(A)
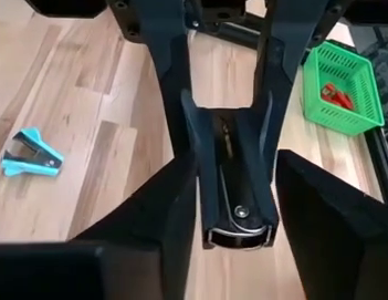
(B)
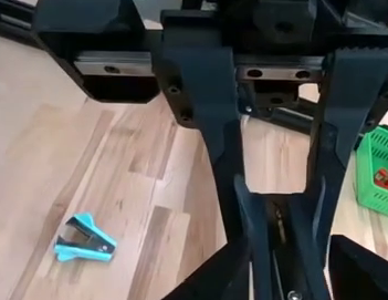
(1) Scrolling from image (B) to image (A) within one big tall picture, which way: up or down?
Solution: down
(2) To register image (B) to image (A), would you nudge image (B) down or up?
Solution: up
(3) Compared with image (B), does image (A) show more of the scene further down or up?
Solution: down
